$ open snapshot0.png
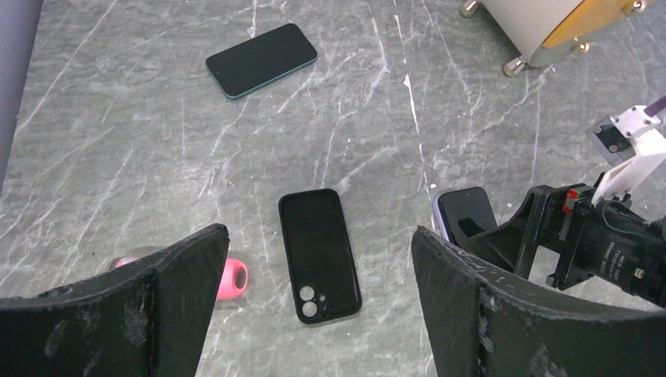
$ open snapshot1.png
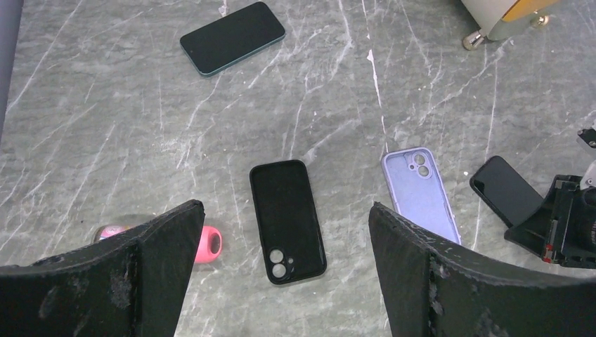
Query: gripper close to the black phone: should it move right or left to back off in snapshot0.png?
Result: left
